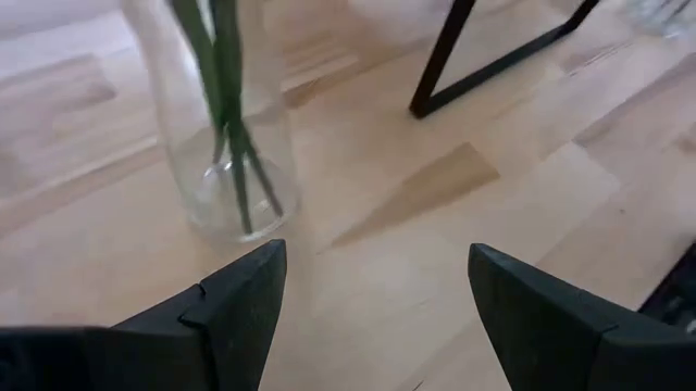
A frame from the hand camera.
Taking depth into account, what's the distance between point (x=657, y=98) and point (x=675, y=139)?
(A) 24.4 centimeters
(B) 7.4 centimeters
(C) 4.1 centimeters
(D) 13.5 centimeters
C
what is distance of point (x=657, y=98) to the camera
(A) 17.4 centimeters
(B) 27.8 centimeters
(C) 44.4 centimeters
B
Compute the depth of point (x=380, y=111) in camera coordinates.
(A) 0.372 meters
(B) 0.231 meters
B
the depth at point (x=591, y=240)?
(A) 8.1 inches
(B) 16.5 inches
A
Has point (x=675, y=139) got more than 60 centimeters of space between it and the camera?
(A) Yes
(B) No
B
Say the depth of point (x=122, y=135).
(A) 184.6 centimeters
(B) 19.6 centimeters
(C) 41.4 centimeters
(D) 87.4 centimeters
B
